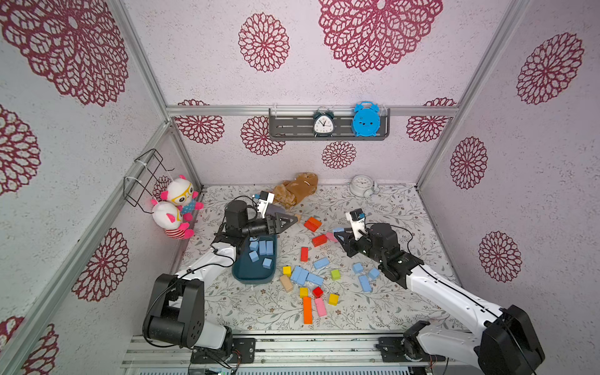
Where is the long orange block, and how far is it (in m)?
(307, 301), 0.858 m
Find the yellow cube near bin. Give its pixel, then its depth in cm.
(287, 270), 91.8 cm
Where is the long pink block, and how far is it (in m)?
(321, 307), 0.845 m
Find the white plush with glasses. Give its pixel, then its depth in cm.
(180, 192), 94.6 cm
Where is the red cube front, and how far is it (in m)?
(317, 292), 0.867 m
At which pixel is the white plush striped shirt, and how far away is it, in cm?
(165, 215), 84.2 cm
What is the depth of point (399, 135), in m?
1.07
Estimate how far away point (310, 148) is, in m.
1.12
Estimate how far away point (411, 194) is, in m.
1.21
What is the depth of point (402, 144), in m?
1.10
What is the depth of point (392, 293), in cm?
87.9
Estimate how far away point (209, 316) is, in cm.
83.1
